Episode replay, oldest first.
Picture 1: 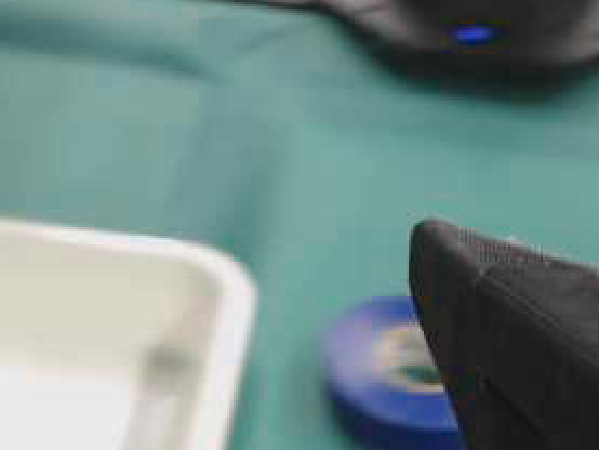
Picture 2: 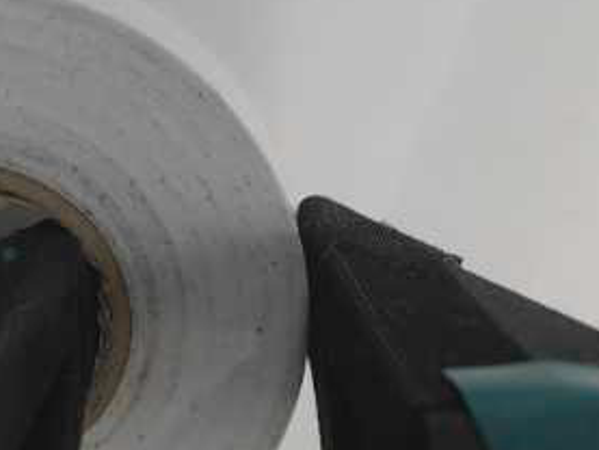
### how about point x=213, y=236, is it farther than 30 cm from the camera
no

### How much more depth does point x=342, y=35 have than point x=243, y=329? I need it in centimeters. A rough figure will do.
around 3 cm

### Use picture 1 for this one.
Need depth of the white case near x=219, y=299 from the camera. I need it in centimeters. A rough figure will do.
around 54 cm

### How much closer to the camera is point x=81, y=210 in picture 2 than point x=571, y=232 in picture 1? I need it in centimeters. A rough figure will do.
51 cm

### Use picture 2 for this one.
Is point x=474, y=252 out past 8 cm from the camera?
yes

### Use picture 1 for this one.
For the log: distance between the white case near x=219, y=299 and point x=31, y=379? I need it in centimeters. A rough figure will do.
around 8 cm

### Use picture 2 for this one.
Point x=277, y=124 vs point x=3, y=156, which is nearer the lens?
point x=3, y=156

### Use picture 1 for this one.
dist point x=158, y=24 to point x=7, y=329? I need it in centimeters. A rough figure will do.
around 27 cm

